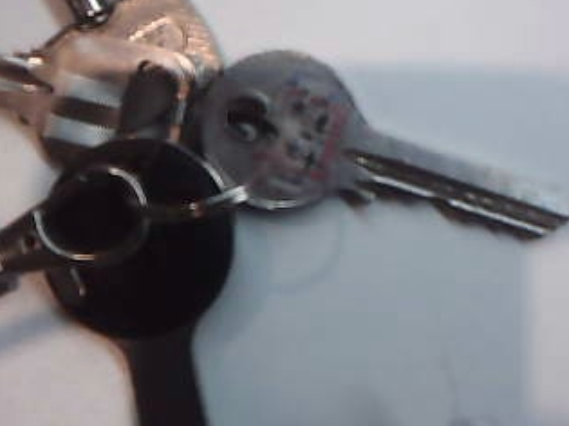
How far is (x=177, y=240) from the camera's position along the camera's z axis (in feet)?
0.34

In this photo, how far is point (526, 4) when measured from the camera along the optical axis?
0.12 meters

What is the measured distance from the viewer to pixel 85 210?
0.10 m

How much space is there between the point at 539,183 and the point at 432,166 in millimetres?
15

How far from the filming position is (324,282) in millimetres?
114

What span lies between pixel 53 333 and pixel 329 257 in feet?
0.13

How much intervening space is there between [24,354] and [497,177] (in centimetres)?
6.9

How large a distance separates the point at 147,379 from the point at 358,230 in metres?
0.04

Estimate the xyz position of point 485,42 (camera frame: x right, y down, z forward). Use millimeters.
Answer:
(29, -24, 117)

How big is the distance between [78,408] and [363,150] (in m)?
0.05

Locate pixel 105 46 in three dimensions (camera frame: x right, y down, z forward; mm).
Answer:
(-25, -23, 112)

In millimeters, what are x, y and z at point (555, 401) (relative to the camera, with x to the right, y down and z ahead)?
(36, 25, 114)

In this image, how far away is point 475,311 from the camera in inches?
4.50

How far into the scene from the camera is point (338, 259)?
11.4 cm

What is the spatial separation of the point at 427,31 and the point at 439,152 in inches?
0.69

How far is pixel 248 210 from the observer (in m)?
0.11

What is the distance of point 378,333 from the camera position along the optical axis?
11.4cm

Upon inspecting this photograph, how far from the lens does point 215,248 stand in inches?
4.15
